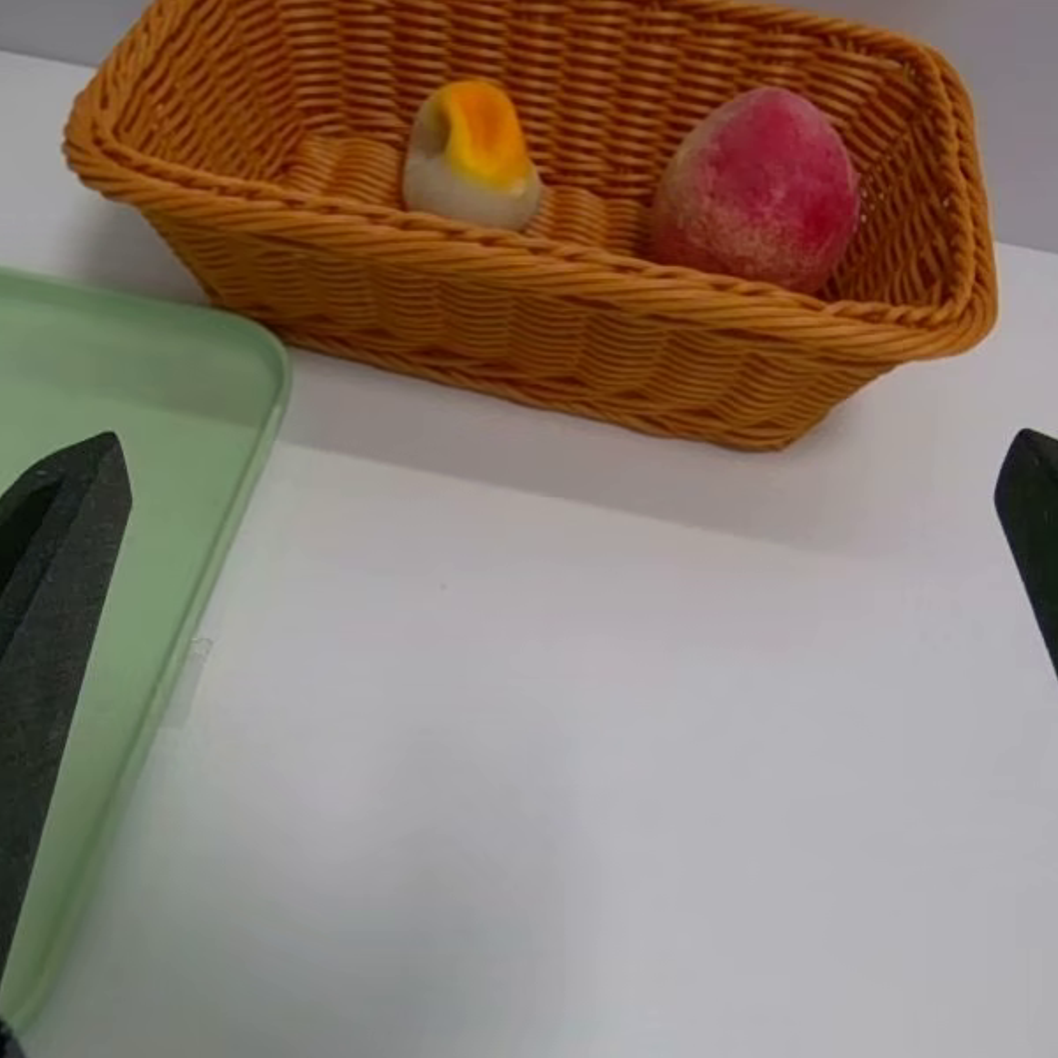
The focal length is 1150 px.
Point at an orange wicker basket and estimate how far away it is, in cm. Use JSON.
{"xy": [275, 67], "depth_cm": 47.1}
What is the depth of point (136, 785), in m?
0.308
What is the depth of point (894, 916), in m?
0.306
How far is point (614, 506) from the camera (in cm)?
39.1
